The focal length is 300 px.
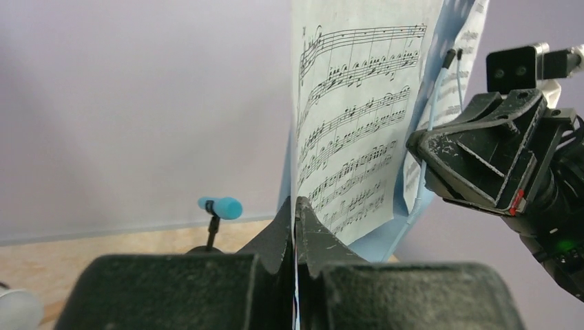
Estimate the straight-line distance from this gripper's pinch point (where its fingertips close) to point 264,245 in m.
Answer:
0.064

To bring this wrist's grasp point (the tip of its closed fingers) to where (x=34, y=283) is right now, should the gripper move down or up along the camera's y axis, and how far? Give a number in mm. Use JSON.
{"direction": "down", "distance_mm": 218}

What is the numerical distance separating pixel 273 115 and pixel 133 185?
0.392 meters

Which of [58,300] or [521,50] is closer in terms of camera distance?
[521,50]

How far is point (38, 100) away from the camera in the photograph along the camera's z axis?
0.551 meters

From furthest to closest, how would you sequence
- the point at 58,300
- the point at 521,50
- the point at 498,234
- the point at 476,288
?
the point at 498,234 > the point at 58,300 > the point at 521,50 > the point at 476,288

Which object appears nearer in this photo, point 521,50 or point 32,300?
point 521,50

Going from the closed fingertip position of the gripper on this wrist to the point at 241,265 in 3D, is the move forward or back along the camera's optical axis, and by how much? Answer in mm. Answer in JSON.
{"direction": "back", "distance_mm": 116}

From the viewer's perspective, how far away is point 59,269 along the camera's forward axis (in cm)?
62.7

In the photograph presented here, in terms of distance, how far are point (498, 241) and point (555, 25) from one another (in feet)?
1.843

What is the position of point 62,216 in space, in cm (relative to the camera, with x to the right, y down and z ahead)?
(-54.6, 11.9, 68.4)

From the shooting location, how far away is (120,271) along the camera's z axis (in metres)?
0.033

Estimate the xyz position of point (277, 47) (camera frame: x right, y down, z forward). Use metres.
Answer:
(-0.046, -0.286, 0.718)

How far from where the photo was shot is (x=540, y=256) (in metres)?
0.287

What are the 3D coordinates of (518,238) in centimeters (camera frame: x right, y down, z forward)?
(58.0, 19.2, 77.1)

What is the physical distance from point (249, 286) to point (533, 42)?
98.7 centimetres

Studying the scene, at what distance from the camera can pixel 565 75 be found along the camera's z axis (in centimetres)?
24.4

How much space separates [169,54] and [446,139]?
23.39 inches

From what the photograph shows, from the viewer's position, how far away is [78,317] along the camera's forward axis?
30 mm

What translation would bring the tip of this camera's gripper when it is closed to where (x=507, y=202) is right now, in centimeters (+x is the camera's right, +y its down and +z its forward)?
(14.8, 0.7, 5.8)

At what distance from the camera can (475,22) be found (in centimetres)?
37.6

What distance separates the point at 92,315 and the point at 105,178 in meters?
0.782

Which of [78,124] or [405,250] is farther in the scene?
[405,250]

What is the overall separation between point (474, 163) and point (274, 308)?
0.698 ft

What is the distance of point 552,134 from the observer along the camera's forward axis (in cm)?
22.1

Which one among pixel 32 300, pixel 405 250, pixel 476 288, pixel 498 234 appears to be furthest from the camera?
pixel 405 250

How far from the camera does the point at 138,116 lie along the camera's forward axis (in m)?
0.650
